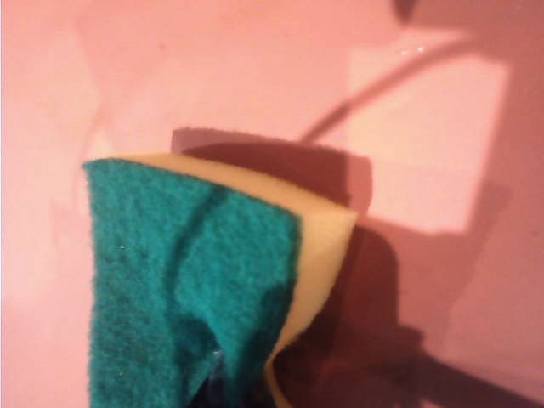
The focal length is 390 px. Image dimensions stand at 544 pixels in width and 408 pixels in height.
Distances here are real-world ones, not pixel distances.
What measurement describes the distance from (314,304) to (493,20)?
0.241 feet

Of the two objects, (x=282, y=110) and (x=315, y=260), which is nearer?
(x=315, y=260)

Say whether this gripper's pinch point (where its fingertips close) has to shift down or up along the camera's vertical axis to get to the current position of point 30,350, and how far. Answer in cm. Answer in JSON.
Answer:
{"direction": "down", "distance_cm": 4.0}

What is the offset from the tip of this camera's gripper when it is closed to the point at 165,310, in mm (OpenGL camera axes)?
(-21, 8, -9)

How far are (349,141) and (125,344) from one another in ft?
0.290

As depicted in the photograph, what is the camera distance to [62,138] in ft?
0.550

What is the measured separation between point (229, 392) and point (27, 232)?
0.157m

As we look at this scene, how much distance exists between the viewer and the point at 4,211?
20.0 centimetres

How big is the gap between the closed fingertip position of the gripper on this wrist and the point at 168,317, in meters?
0.023

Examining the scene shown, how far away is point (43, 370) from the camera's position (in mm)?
195

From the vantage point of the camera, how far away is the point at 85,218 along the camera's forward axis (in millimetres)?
165

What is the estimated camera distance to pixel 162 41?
5.20 inches

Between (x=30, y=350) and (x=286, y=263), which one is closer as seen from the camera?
(x=286, y=263)

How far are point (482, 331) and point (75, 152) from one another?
6.31 inches

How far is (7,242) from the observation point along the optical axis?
0.203 m

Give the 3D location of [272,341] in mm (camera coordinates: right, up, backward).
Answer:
(-1, -31, -87)

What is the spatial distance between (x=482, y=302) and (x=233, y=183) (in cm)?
6.4

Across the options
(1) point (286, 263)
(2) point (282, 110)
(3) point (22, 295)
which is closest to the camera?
(1) point (286, 263)

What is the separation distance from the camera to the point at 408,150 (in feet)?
0.308

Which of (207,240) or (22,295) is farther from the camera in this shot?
(22,295)

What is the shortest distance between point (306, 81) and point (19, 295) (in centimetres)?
18.9

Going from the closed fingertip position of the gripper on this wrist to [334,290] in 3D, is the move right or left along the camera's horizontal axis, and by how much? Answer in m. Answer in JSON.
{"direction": "right", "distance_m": 0.025}

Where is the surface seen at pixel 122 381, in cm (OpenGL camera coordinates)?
(-4.8, -5.5, -12.0)

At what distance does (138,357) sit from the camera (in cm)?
11.5

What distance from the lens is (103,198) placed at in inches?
4.42

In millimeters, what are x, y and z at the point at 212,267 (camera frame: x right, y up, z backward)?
(-15, -15, -92)

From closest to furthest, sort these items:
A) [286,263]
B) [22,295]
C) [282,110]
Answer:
[286,263] < [282,110] < [22,295]
